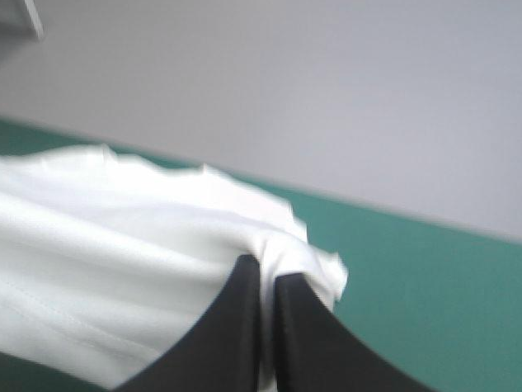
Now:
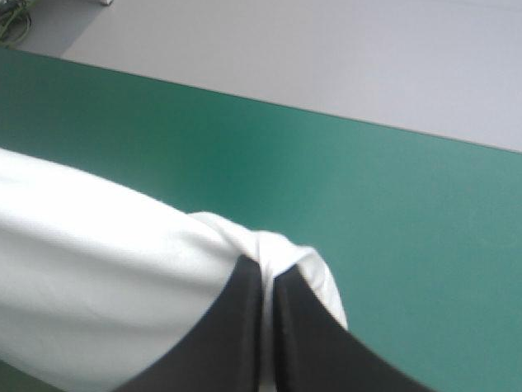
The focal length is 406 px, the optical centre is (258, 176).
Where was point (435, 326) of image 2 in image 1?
out of view
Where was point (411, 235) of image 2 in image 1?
hidden
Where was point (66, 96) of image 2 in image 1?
out of view
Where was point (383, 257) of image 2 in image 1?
hidden
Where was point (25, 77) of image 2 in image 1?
out of view
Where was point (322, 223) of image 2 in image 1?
hidden
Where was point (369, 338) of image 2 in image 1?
out of view
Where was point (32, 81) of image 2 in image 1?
out of view
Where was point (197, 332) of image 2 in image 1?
on the gripper
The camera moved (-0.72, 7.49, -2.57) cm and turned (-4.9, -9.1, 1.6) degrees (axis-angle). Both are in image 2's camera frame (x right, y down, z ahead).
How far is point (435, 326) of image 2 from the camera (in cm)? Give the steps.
Same point in image 1: out of view, so can't triangulate
Depth by eye ≈ 46.2 cm
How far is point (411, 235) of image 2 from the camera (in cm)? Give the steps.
Same point in image 1: hidden, so can't triangulate
Depth by eye ≈ 52.5 cm
